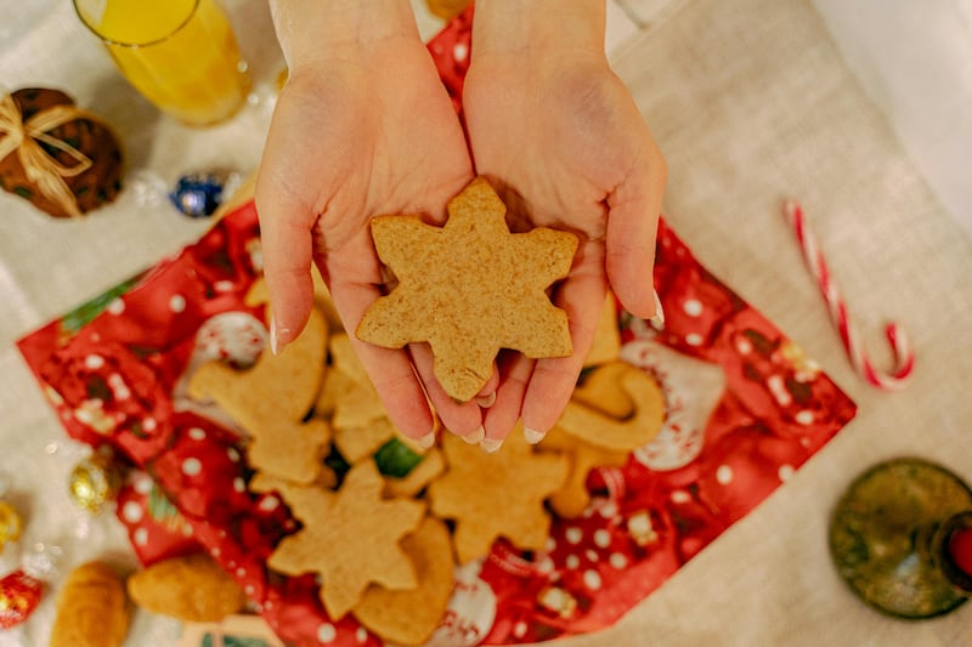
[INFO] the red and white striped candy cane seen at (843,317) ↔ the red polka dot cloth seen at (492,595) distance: 26.0 centimetres
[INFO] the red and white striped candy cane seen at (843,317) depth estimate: 72.2 centimetres
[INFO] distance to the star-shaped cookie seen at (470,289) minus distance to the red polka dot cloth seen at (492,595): -9.5 centimetres
